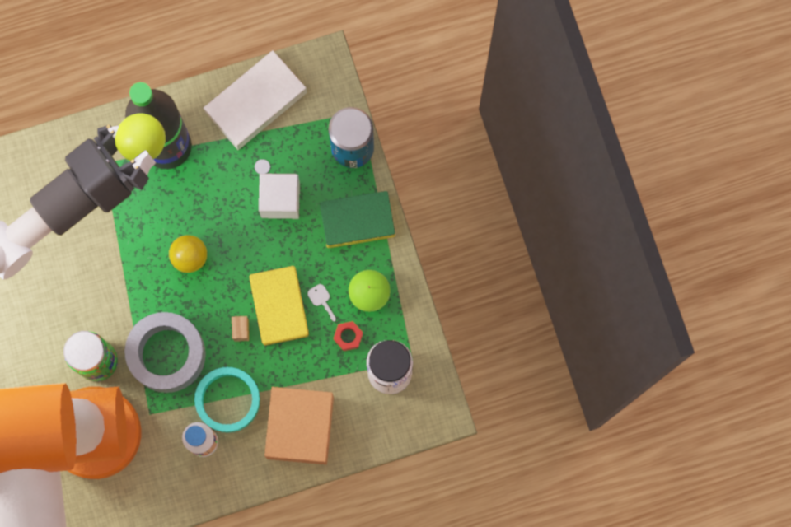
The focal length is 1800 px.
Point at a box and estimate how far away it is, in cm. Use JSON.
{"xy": [299, 426], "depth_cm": 264.5}
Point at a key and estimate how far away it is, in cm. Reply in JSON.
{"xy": [320, 298], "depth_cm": 273.9}
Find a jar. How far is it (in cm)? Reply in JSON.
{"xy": [91, 356], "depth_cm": 260.2}
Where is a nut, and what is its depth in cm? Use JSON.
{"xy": [344, 328], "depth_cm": 271.4}
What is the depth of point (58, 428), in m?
2.090
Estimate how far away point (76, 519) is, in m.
2.683
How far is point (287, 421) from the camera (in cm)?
264.7
